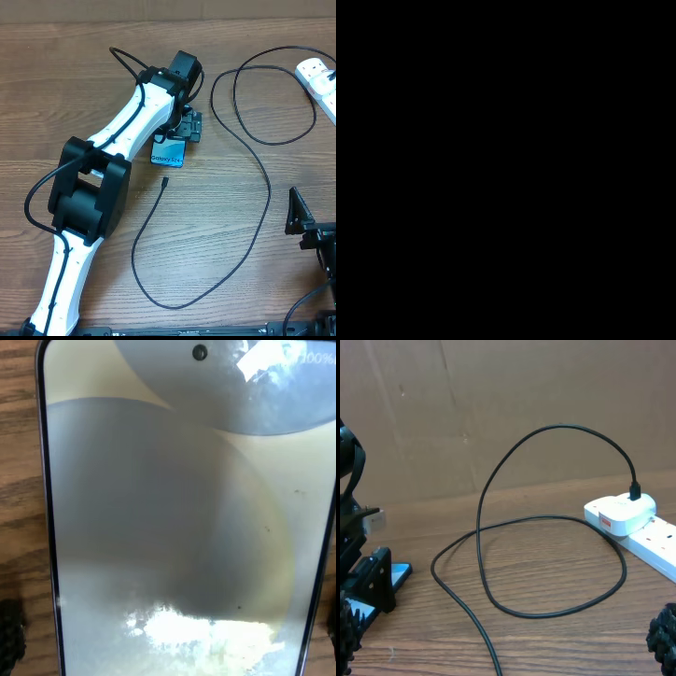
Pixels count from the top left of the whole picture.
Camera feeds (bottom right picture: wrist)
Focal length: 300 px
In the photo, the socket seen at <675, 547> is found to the right of the gripper.
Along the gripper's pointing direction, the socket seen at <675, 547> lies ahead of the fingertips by 22 cm.
